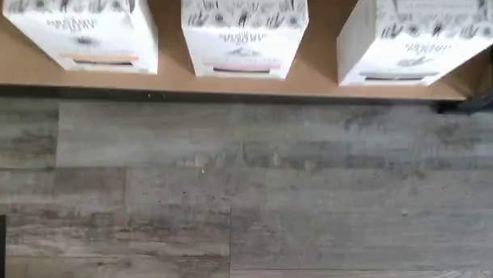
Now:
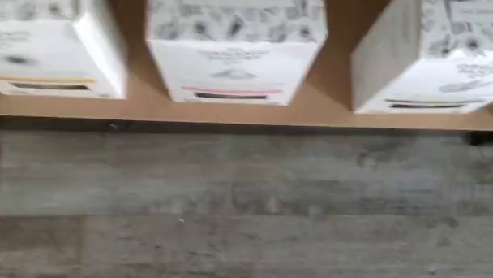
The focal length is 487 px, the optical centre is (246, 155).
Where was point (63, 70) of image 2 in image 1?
[116, 50]
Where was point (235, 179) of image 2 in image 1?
[245, 139]
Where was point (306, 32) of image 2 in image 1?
[294, 21]
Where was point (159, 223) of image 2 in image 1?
[185, 174]
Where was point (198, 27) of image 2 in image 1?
[217, 17]
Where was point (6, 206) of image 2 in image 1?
[63, 159]
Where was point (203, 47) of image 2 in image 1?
[220, 32]
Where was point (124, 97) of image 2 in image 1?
[156, 72]
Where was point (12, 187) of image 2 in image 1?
[70, 144]
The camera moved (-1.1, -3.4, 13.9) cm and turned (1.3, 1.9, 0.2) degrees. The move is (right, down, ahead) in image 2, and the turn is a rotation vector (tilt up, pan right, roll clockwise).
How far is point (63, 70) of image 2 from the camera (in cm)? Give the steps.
In image 1: (116, 50)
Lens distortion: small
Corrected for the turn = (116, 50) rotated by (-1.3, -1.9, -0.2) degrees = (99, 61)
Shift in x = 99 - 63 = 36 px
Pixels from centre = 99 - 246 = -147 px
Depth = (focal length × move right - pixels from centre × move ahead) / shift = (487 × (-1.1) - (-147) × 13.9) / 36 = (-535.7 - (-2043.3)) / 36 = 1507.6 / 36 = 41.9 cm
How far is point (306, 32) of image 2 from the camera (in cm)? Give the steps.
In image 1: (294, 21)
Lens distortion: small
Corrected for the turn = (294, 21) rotated by (-1.3, -1.9, -0.2) degrees = (277, 33)
Shift in x = 277 - 306 = -29 px
Pixels from centre = 277 - 246 = 31 px
Depth = (focal length × move right - pixels from centre × move ahead) / shift = (487 × (-1.1) - 31 × 13.9) / (-29) = (-535.7 - 430.9) / (-29) = -966.6 / (-29) = 33.3 cm
